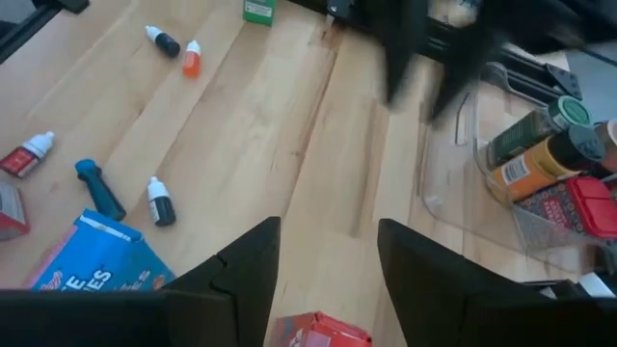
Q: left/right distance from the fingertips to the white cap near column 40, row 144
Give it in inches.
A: 10.1 in left, roughly.
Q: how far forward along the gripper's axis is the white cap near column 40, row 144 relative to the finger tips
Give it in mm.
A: Looks like 180 mm.
